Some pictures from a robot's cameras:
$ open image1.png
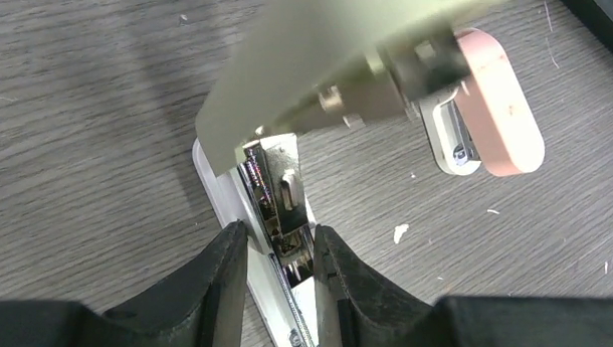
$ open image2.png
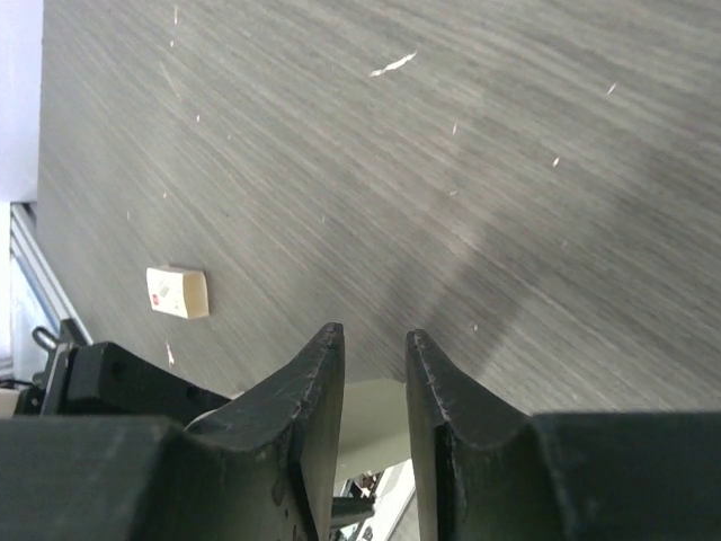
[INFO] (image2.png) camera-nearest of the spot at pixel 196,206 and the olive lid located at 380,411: The olive lid located at 380,411.
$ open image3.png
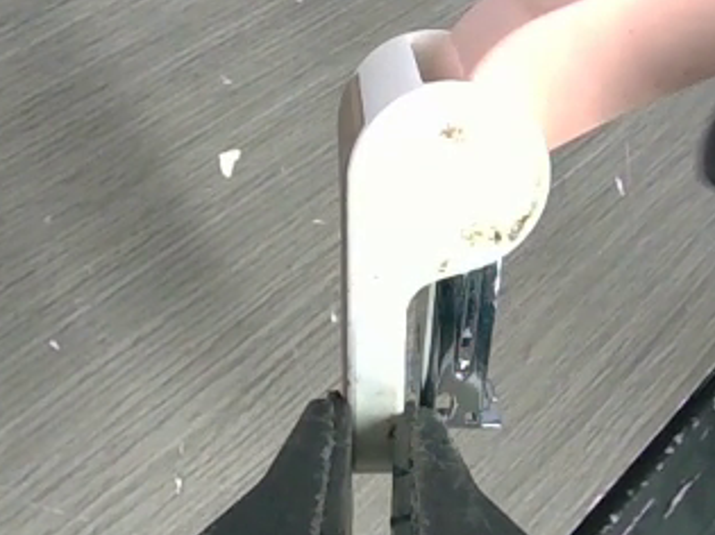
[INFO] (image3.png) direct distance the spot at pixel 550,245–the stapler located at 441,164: 28 cm.
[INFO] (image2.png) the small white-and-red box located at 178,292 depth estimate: 33 cm.
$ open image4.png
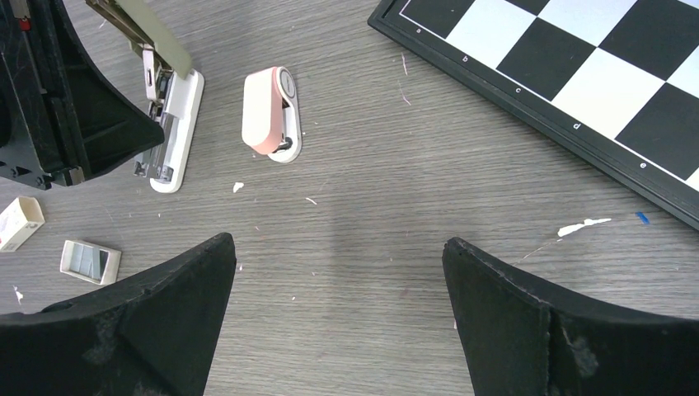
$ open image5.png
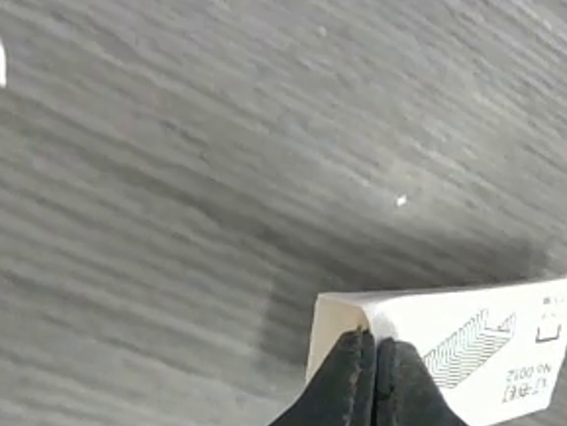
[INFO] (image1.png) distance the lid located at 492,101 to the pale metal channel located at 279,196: 10 cm.
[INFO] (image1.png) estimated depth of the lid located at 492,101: 18 cm.
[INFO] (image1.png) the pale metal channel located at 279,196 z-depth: 14 cm.
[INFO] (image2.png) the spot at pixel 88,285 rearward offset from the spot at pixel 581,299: 34 cm.
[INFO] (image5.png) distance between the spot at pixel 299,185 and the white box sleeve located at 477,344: 5 cm.
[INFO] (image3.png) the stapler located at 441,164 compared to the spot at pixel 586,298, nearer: The stapler located at 441,164.
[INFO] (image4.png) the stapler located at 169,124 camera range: 28 cm.
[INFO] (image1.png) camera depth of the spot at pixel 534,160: 18 cm.
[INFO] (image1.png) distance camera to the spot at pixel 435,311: 3 cm.
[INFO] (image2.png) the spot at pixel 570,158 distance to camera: 16 cm.
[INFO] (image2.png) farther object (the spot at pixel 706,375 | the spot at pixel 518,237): The spot at pixel 518,237.
